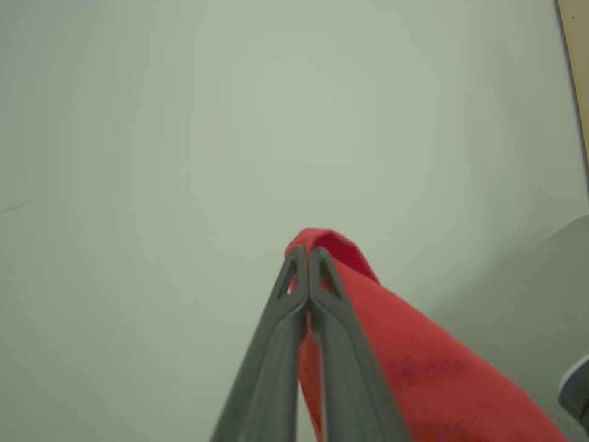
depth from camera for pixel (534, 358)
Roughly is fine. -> 47 centimeters
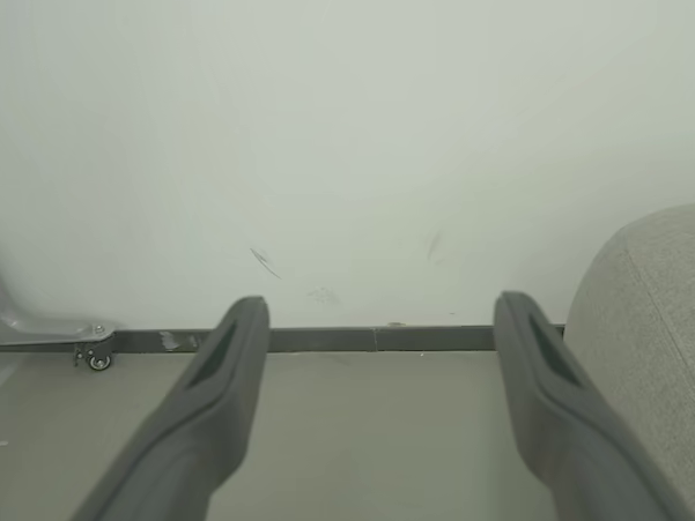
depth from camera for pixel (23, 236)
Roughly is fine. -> 94 centimeters
